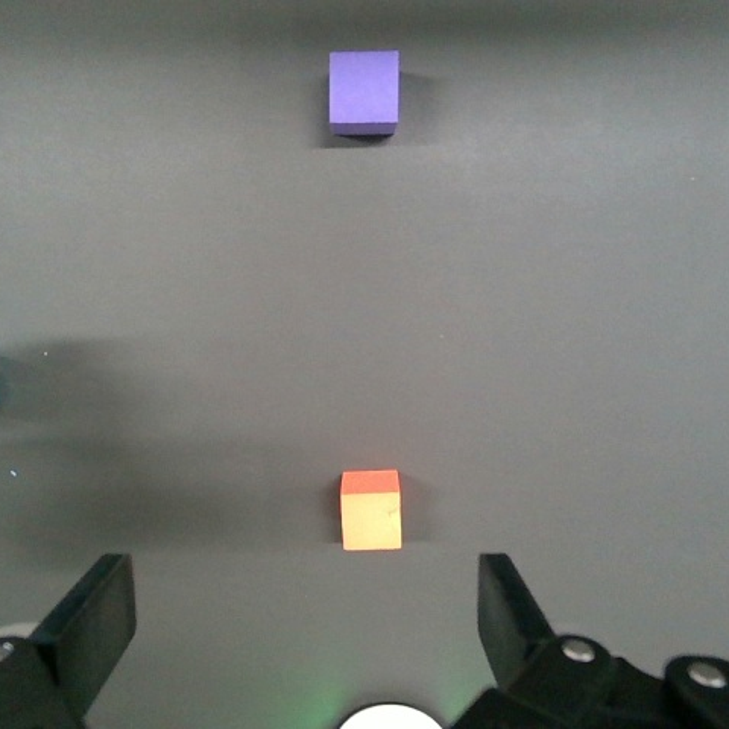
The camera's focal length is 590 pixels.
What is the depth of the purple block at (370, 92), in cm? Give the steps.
True size: about 6.1 cm
Edges: (330, 92), (398, 92)
Apparent size = 398 - 330 = 68 px
Distance = focal length * true size / apparent size = 590 * 6.1 / 68 = 52.9 cm
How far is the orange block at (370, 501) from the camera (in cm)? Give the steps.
True size: about 8.1 cm
Edges: (369, 472), (372, 549)
Apparent size = sqrt((372 - 369)^2 + (549 - 472)^2) = 77 px
Distance = focal length * true size / apparent size = 590 * 8.1 / 77 = 62.1 cm
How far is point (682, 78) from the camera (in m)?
0.561
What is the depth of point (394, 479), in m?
0.634
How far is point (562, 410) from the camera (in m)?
0.633
